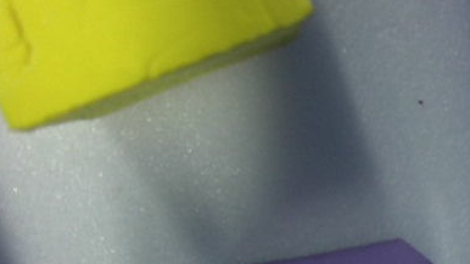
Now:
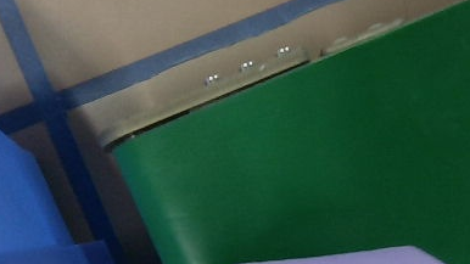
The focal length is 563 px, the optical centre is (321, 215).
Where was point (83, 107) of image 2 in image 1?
out of view
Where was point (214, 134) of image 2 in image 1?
out of view
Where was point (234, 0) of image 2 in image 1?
out of view
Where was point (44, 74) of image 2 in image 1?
out of view
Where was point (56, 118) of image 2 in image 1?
out of view
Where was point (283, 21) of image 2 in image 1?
out of view
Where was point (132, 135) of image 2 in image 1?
out of view
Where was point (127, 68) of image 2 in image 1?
out of view
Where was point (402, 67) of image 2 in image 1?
out of view
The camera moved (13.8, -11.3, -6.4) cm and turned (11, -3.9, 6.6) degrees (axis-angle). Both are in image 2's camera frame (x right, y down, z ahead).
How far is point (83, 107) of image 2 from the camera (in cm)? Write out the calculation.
In image 1: out of view, so can't triangulate
Estimated depth ≈ 26.7 cm
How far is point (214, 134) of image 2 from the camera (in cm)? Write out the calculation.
In image 1: out of view, so can't triangulate
Estimated depth ≈ 20.1 cm
